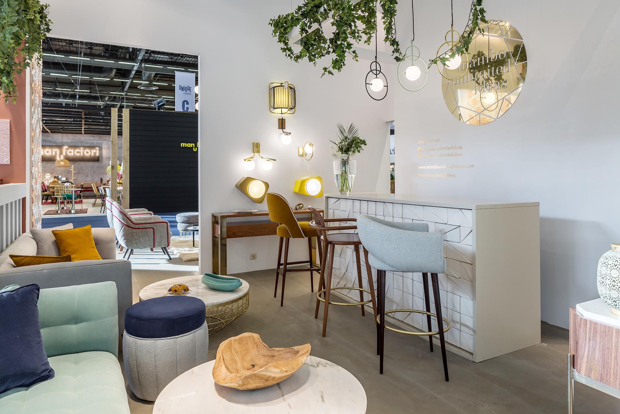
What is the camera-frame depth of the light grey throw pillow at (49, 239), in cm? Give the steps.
Edge pixels: (31, 228), (72, 228)
Actual size parallel to the image plane ≈ 36.9 cm
Size in the image = 72 - 31 = 41 px
Focal length ≈ 390 px
Depth = focal length * actual size / size in the image = 390 * 36.9 / 41 = 351.0 cm
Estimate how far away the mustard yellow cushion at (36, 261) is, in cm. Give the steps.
Edge pixels: (12, 260), (71, 260)
Actual size parallel to the image plane ≈ 36.8 cm
Size in the image = 71 - 12 = 59 px
Depth = focal length * actual size / size in the image = 390 * 36.8 / 59 = 243.3 cm
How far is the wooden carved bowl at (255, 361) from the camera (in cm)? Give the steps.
Edge pixels: (219, 345), (305, 362)
Actual size parallel to the image plane ≈ 34.2 cm
Size in the image = sqrt((305 - 219)^2 + (362 - 345)^2) = 88 px
Depth = focal length * actual size / size in the image = 390 * 34.2 / 88 = 151.6 cm
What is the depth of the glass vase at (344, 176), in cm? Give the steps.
Edge pixels: (346, 158), (345, 193)
Actual size parallel to the image plane ≈ 37.5 cm
Size in the image = sqrt((346 - 345)^2 + (193 - 158)^2) = 35 px
Depth = focal length * actual size / size in the image = 390 * 37.5 / 35 = 417.9 cm
